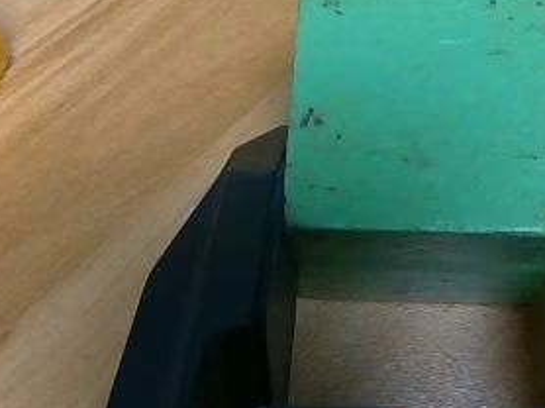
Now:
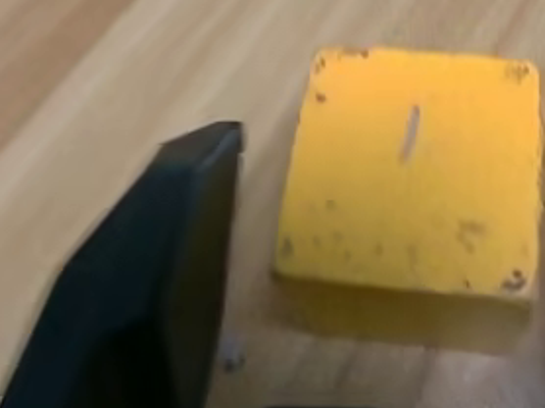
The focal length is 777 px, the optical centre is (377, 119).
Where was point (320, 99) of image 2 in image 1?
moved
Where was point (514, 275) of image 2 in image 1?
moved
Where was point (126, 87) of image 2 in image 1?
out of view
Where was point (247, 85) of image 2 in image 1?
out of view
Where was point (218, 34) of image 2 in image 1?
out of view
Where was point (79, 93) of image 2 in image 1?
out of view
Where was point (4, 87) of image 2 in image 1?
out of view
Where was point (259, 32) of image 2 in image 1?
out of view
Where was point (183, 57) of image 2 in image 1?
out of view
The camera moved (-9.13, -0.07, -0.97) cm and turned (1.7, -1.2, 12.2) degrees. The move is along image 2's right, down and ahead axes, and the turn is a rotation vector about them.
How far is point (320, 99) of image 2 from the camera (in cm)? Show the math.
Same point in image 1: it moved, so can't triangulate
Depth: about 11.5 cm
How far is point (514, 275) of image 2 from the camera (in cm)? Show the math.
Same point in image 1: it moved, so can't triangulate
Depth: about 10.0 cm
